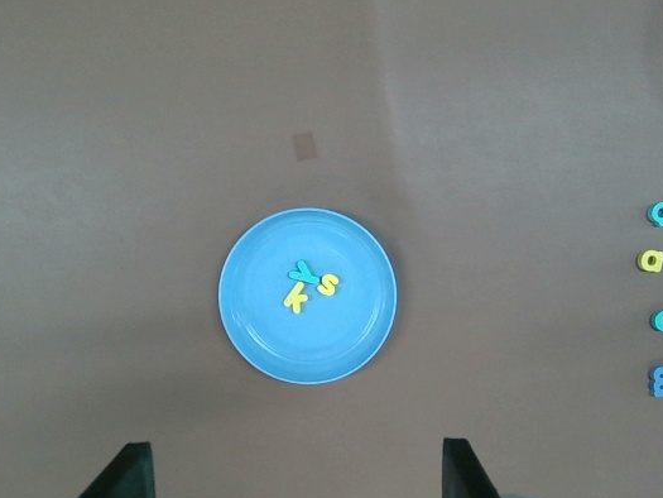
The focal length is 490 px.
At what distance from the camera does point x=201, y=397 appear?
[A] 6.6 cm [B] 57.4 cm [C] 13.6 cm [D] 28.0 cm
B
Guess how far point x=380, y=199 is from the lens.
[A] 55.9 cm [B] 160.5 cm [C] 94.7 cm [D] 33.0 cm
A
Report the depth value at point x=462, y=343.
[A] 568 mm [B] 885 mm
A
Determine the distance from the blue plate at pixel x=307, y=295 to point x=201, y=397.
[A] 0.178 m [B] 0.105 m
A
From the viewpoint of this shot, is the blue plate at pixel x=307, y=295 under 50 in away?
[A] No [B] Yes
B
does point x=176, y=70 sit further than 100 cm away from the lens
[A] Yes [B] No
B
